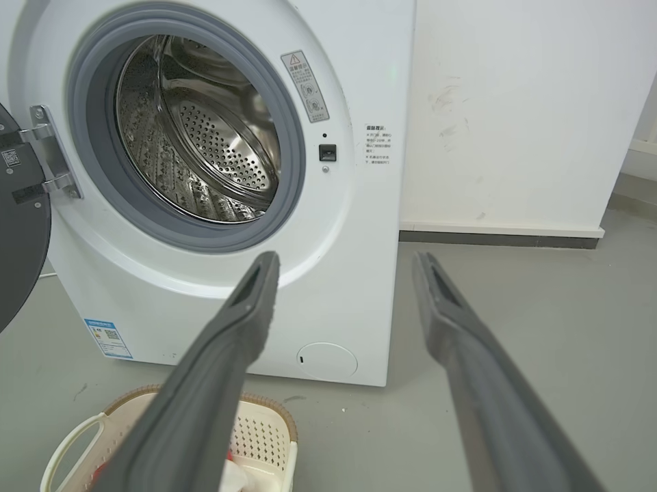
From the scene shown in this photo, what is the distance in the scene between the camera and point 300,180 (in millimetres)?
466

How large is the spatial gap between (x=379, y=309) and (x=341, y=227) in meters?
0.161

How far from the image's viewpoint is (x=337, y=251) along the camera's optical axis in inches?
19.41

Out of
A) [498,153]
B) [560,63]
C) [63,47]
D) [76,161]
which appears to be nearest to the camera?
[63,47]

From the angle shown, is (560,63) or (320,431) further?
(560,63)

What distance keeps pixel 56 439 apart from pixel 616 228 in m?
1.655

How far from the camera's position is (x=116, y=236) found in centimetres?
57.5

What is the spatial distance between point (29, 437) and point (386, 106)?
2.812ft

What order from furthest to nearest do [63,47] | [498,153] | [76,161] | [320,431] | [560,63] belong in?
1. [498,153]
2. [560,63]
3. [320,431]
4. [76,161]
5. [63,47]

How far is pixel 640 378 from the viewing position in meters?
0.658

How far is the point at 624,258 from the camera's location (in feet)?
3.258

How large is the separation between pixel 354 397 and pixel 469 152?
72.1 centimetres

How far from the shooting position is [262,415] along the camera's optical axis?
0.519m

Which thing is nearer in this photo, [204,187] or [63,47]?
[63,47]

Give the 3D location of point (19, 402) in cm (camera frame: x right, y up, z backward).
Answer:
(-64.4, -32.8, -69.2)

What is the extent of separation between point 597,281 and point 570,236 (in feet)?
0.555

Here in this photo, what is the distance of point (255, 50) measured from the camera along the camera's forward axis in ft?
1.282

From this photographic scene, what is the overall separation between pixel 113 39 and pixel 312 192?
1.005ft

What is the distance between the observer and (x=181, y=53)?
74.8cm

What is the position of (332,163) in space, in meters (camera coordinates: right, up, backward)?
(0.005, 0.109, -0.442)

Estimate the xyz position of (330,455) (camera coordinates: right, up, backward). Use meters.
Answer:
(0.003, -0.364, -0.583)

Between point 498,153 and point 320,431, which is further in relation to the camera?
point 498,153

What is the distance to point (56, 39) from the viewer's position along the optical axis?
16.51 inches
